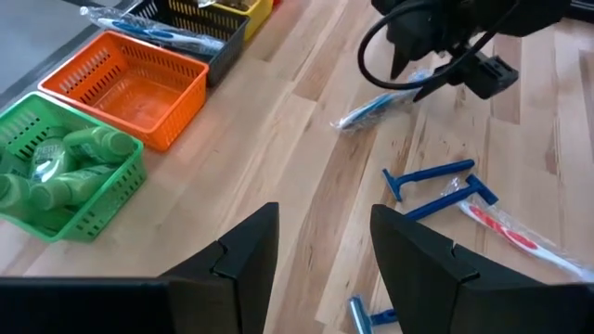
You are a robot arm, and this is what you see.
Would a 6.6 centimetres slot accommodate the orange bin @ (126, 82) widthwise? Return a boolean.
False
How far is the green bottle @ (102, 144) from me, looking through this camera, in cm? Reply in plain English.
The green bottle @ (102, 144) sits about 27.5 centimetres away.
